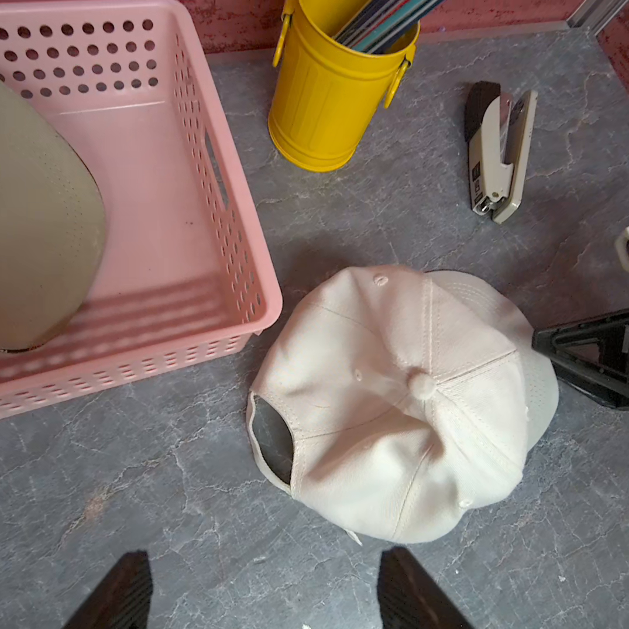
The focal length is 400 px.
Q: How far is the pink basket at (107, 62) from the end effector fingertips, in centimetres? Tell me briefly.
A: Roughly 37.0 cm.
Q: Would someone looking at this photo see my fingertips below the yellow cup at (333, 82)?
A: Yes.
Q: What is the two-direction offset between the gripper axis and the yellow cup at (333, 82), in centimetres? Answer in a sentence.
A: It needs 5.2 cm right and 11.9 cm up.
